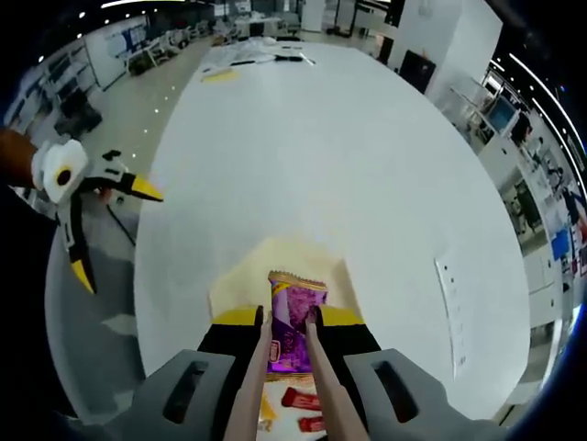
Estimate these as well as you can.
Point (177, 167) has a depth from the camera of 14.8 inches.
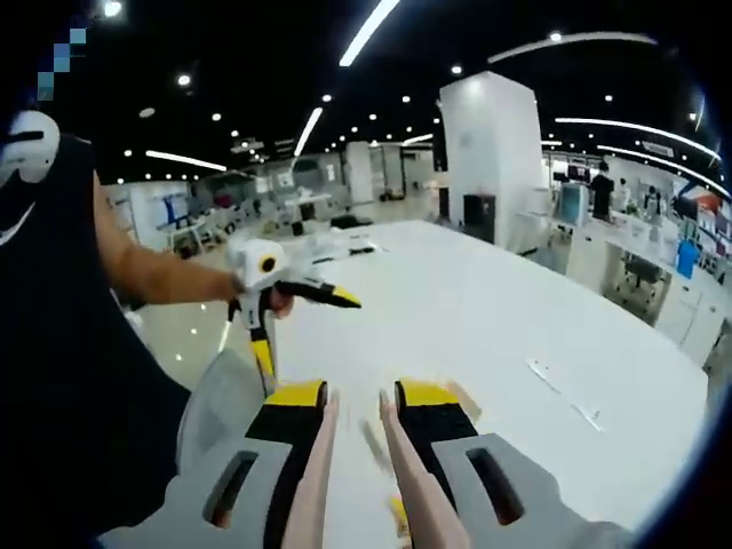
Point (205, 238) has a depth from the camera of 204.6 inches.
